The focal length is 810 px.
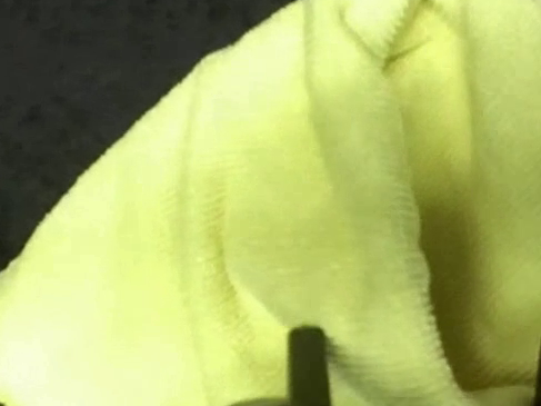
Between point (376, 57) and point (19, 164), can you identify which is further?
point (19, 164)

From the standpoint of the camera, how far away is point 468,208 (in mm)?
167

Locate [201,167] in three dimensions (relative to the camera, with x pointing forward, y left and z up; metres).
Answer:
(0.176, 0.015, 0.007)

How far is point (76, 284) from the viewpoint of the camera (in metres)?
0.192

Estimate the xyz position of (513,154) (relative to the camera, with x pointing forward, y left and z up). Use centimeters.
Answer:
(15.8, -4.7, 0.9)

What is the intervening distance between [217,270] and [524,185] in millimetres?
65

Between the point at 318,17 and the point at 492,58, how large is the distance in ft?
0.114

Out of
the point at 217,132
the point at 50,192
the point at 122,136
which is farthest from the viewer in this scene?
the point at 50,192

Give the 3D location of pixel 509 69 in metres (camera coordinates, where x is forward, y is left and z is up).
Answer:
(0.156, -0.045, 0.025)

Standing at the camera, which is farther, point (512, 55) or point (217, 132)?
point (217, 132)

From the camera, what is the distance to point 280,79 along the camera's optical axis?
17.1 cm

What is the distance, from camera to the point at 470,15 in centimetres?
15.9

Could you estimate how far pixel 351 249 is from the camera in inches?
6.16

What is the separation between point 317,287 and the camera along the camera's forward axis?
0.159 metres

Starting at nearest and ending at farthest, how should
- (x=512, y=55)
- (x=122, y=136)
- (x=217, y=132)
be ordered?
(x=512, y=55) < (x=217, y=132) < (x=122, y=136)

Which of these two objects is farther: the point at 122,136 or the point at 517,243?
the point at 122,136

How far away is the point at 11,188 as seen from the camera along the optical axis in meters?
0.222

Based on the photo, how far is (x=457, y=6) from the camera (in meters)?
0.161

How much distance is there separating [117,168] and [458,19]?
84 mm

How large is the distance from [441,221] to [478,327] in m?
0.024

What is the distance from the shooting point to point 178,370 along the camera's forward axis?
7.15 inches

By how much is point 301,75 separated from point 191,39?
45mm
